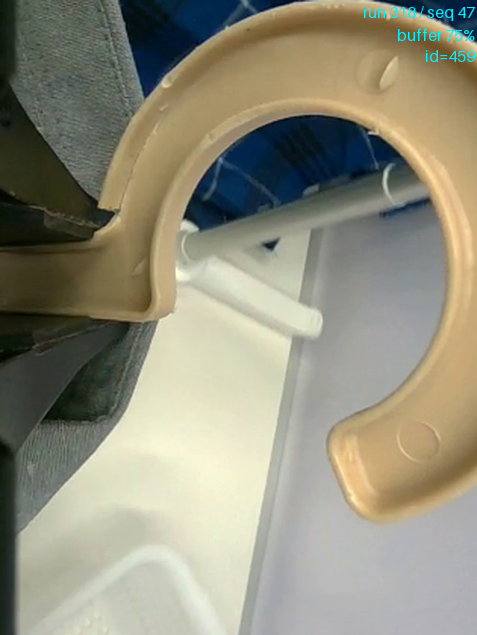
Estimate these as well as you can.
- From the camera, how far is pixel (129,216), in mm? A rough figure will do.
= 110
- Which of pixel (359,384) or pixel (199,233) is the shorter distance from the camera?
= pixel (199,233)
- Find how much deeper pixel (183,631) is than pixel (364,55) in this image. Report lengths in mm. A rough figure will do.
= 356
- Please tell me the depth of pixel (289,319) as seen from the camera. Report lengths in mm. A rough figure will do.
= 609
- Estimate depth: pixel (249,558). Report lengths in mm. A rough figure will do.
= 590
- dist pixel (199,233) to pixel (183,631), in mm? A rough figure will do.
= 301
